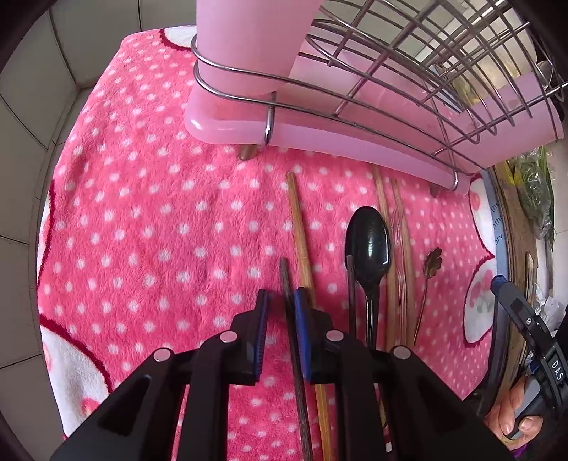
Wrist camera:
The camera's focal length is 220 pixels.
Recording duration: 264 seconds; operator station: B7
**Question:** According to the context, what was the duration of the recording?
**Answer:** 264 seconds

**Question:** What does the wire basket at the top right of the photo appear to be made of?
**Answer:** Metal

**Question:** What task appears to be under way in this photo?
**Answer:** Picking up or arranging utensils

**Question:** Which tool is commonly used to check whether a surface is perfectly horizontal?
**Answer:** A spirit level

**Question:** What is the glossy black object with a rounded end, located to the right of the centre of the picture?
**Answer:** A spoon

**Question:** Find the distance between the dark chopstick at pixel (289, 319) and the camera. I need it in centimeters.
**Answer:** 12.4 cm

